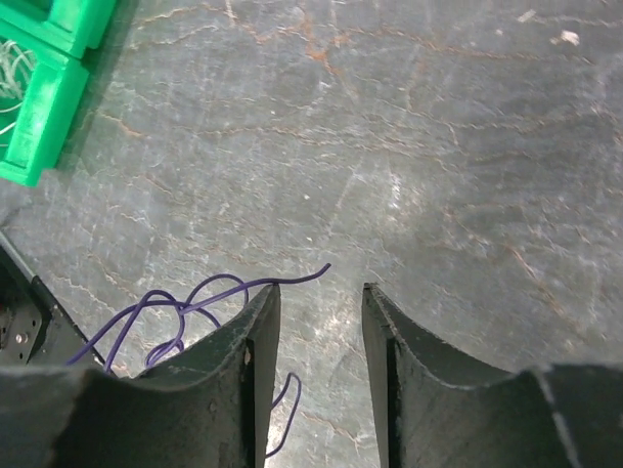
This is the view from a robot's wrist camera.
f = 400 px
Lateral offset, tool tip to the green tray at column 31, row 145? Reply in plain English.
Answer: Roughly 247 mm left for the green tray at column 31, row 145.
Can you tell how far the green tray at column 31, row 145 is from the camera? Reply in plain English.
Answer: 338 mm or so.
